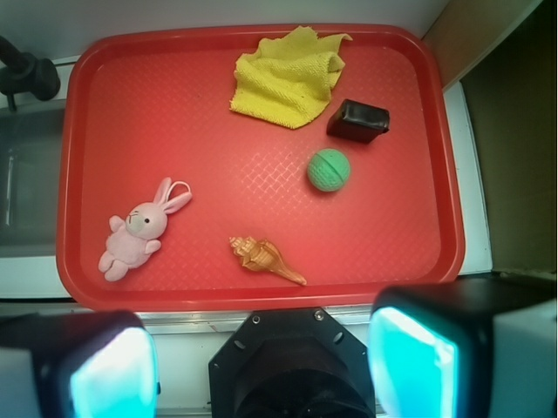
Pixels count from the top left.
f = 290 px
- the black block seen at x=357, y=120 real width (inches): 1.6
- the black block seen at x=357, y=120 distance from the red tray seen at x=87, y=104 (inches): 11.3
- the yellow cloth seen at x=288, y=79 distance from lens (inches): 12.0
- the black block seen at x=357, y=120 tip-to-tip length (inches): 2.3
- the teal ball seen at x=329, y=170 width (inches): 1.6
- est. distance the yellow cloth seen at x=288, y=79 to the shell seen at x=266, y=259 (inches): 7.6
